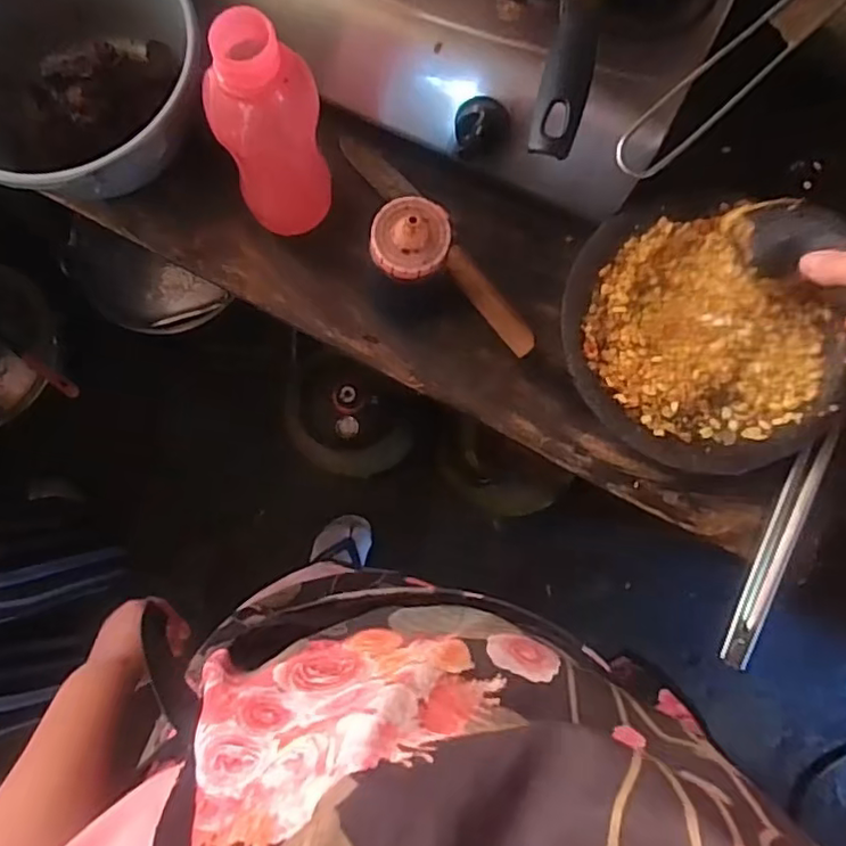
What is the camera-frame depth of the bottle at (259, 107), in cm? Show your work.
Opposite edges: (230, 7), (305, 234)
True size across the line of sight ≈ 18.5 cm
Apparent size = sqrt((305 - 230)^2 + (234 - 7)^2) = 239 px
Focal length ≈ 660 px
Distance = focal length * true size / apparent size = 660 * 18.5 / 239 = 51.1 cm
